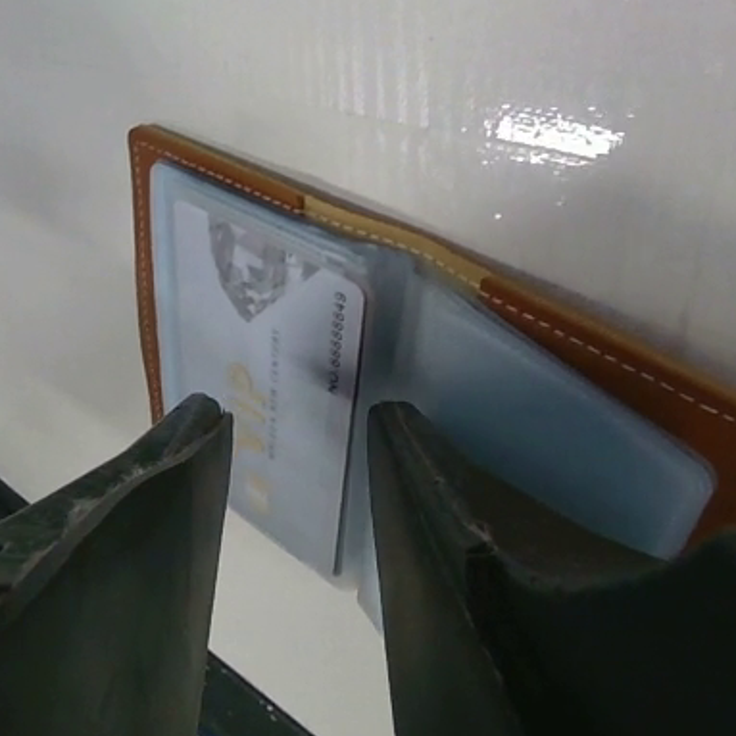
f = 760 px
Query: Please say distance from gripper finger tip until the pale grey credit card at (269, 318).
Result: 26 mm
